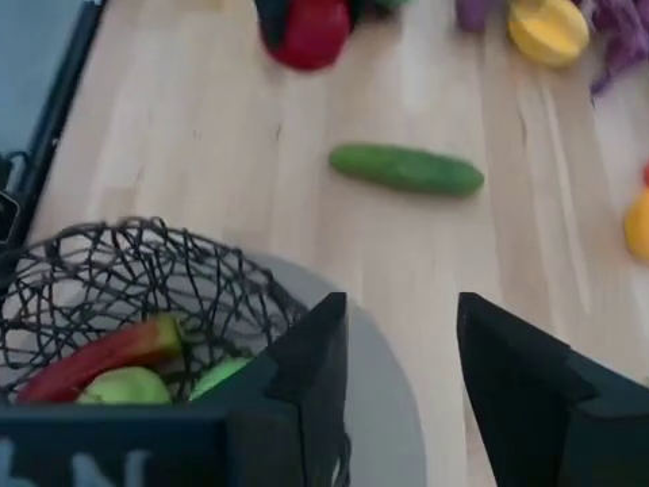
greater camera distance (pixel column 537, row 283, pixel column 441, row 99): pixel column 441, row 99
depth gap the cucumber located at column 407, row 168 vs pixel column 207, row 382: 4.8in
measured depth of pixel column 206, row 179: 18.6in
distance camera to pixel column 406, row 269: 17.2in
